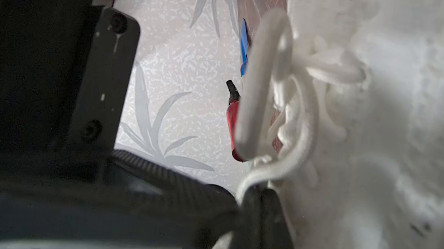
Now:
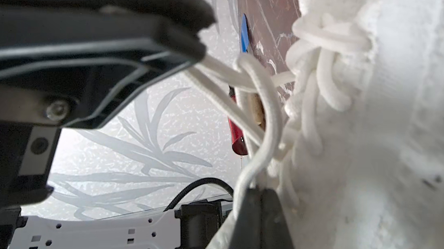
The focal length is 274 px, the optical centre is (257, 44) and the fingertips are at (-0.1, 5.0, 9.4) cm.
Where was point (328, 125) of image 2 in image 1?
[324, 156]
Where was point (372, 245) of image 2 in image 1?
out of view
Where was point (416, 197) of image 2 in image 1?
[405, 241]
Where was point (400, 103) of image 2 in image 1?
[393, 139]
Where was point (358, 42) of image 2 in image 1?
[351, 73]
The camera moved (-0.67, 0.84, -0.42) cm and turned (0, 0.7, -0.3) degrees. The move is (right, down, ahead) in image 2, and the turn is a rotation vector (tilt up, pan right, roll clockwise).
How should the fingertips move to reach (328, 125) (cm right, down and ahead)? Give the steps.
Match in image 1: (324, 156)
Lens distortion: small
Corrected for the turn = (324, 156) rotated by (0, -0.7, 0.3) degrees = (320, 156)
Parallax in y = 156 − 125 = 31 px
Pixels from centre = 156 − 44 = 112 px
Depth = (focal length × move down − pixels from centre × move ahead) / parallax = (274 × 0.84 − 112 × (-0.42)) / 31 = (230.16 − (-47.04)) / 31 = 277.2 / 31 = 8.9 cm
Right of the camera = (x − centre x) × depth / focal length = (328 − 257) × 8.9 / 274 = 2.3 cm
Down from the camera = (y − centre y) × depth / focal length = (125 − 44) × 8.9 / 274 = 2.6 cm
From the fingertips = (right, down, depth) − fingertips = (2.3, 2.6, 8.9) − (-0.1, 5.0, 9.4) = (2.4, -2.4, -0.5) cm
Between the fingers? no
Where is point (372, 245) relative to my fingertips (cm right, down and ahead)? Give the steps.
Match in image 1: out of view, so can't triangulate
Depth ≈ 8.9 cm
Right of the camera ≈ 3.8 cm
Down from the camera ≈ 6.2 cm
From the fingertips = (right, down, depth) − fingertips = (3.8, 6.2, 8.9) − (-0.1, 5.0, 9.4) = (3.9, 1.2, -0.5) cm
Between the fingers? maybe
